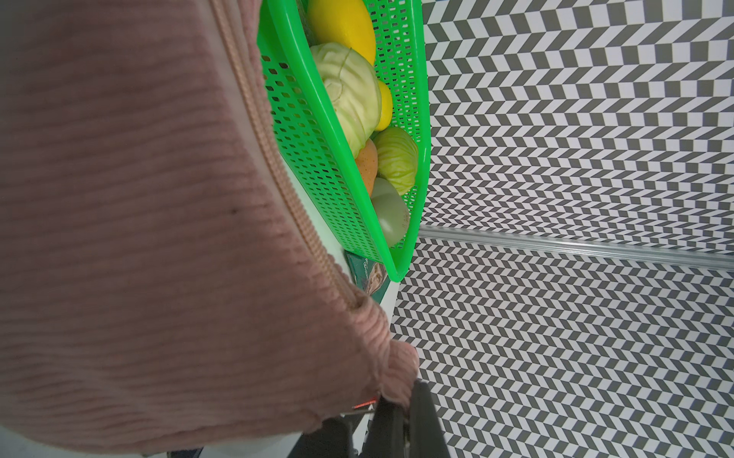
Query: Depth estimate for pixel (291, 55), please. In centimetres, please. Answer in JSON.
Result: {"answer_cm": 14.0}
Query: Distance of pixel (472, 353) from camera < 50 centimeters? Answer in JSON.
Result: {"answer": false}
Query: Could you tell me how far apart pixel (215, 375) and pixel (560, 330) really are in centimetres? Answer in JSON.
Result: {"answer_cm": 88.9}
